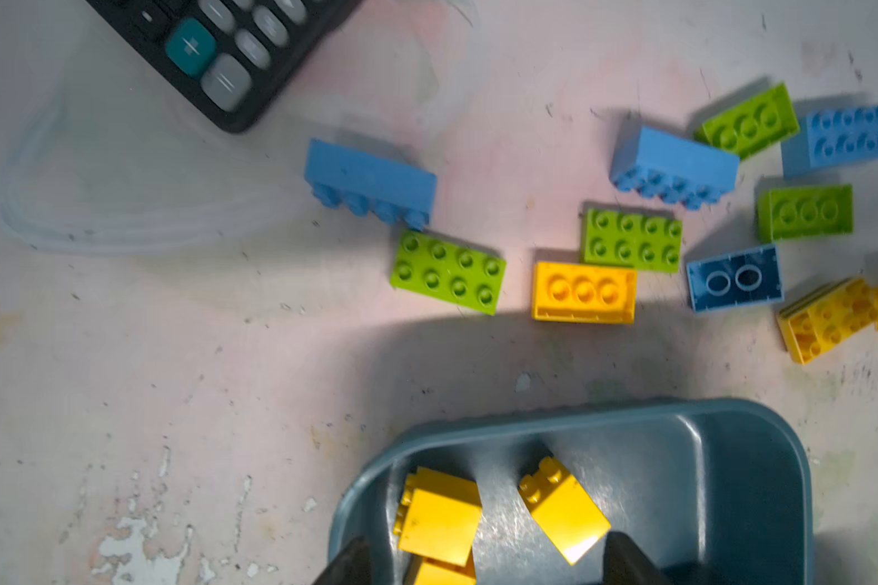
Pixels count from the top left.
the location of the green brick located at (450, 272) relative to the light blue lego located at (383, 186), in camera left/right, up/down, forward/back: 3.2 cm right, 3.7 cm down and 2.7 cm forward
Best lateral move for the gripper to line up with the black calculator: left.
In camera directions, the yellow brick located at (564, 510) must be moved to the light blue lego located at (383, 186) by 9.7 cm left, 16.3 cm up and 1.8 cm back.
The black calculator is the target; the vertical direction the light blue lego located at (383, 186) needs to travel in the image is up.
